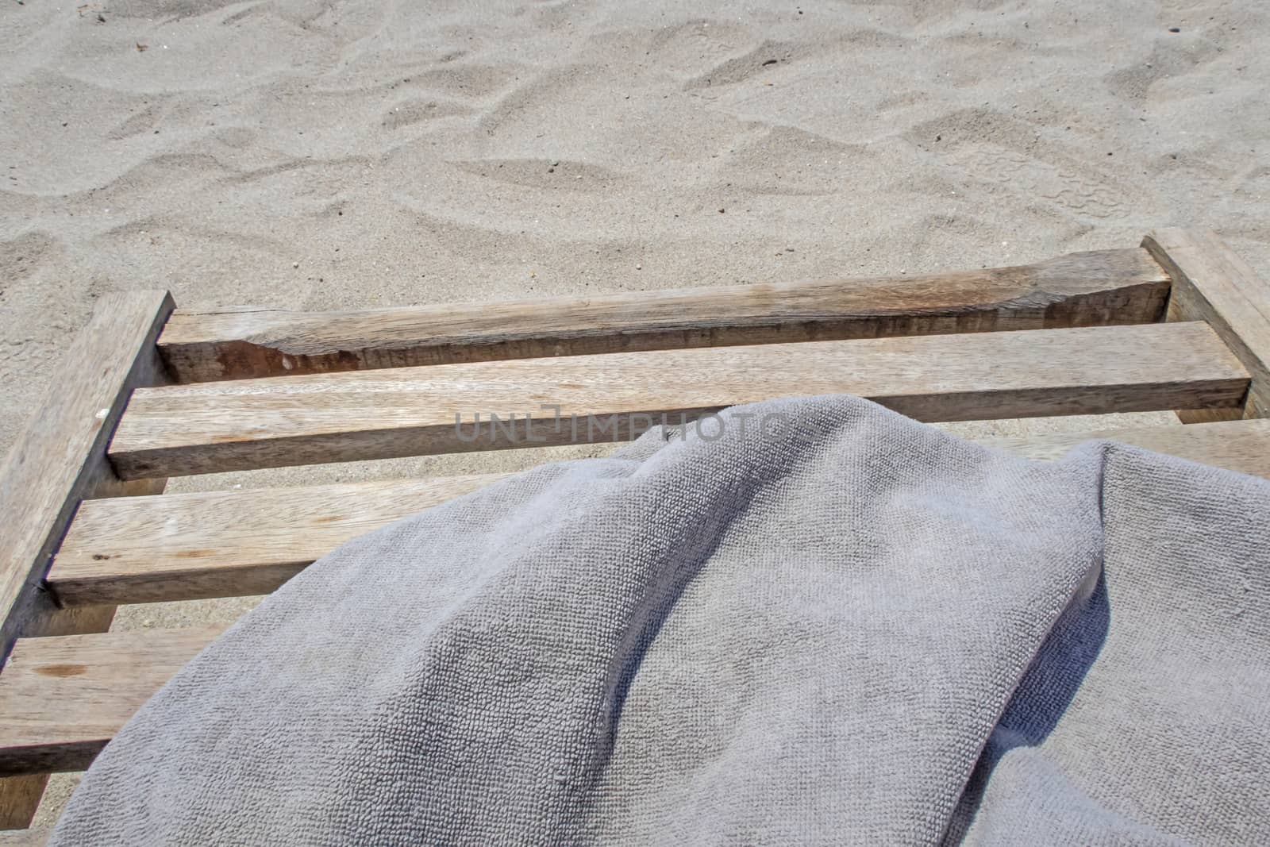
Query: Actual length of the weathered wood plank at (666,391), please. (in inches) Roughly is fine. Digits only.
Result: 22
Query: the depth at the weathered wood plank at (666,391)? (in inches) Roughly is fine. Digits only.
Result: 24
